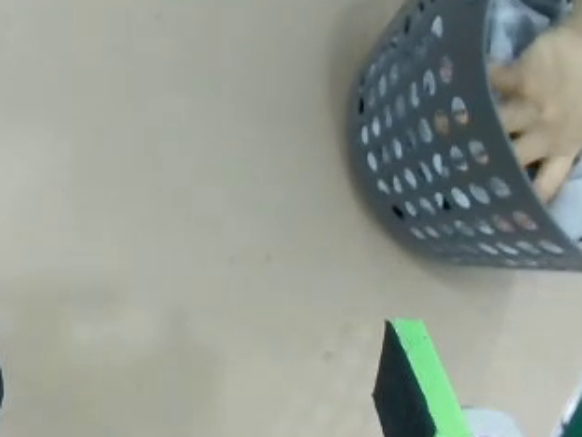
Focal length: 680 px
How far is pixel 96,172 from me, looking through this camera? Roughly is fine.
44 centimeters

Compute the depth of pixel 10,112 in camera coordinates. Roughly is fine.
43 centimeters

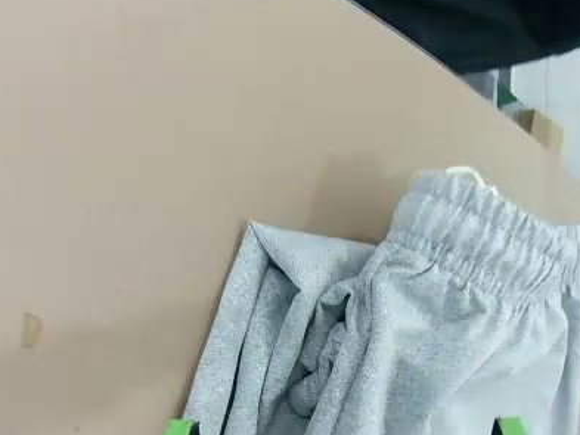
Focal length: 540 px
How far is the pants at 403,382 from me, looking through this camera? Roughly is fine.
22 centimeters

Compute the depth of pixel 86,174 in camera coordinates. Roughly is fine.
19 centimeters

